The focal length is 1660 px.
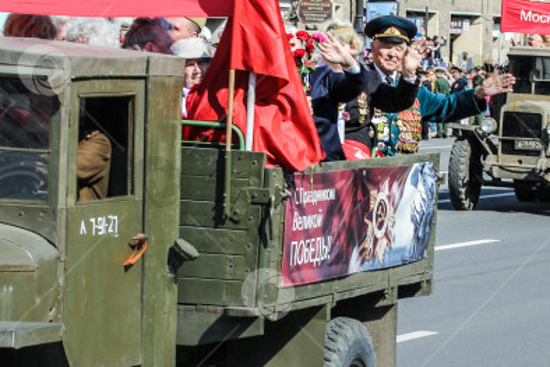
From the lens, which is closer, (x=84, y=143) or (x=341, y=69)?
(x=84, y=143)

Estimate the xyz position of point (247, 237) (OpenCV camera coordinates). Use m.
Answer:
(-0.11, 0.23, 6.87)

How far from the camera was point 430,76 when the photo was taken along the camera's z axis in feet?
111

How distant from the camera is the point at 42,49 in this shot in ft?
20.9

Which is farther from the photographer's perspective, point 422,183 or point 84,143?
point 422,183

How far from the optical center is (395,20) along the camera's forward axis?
8.67m

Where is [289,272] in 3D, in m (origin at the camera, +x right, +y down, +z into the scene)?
(0.06, 0.39, 7.16)

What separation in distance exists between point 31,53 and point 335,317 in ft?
8.02

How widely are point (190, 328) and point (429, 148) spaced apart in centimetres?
2704

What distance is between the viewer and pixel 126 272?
21.9 ft

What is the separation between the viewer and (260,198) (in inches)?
268

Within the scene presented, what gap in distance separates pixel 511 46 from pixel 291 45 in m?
16.9

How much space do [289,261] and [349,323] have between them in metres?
0.86

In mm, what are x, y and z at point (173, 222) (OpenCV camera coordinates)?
(-419, 162, 6887)

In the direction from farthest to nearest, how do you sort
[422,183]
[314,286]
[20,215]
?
[422,183], [314,286], [20,215]

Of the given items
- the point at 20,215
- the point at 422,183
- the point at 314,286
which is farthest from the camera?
the point at 422,183

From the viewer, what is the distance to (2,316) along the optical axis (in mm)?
5936

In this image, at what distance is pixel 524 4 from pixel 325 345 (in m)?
16.6

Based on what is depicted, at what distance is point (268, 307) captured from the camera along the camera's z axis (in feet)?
22.7

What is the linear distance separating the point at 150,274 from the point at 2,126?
918 millimetres

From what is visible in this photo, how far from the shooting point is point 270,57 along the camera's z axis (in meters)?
7.10

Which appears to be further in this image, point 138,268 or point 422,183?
point 422,183

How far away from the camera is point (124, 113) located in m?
6.69
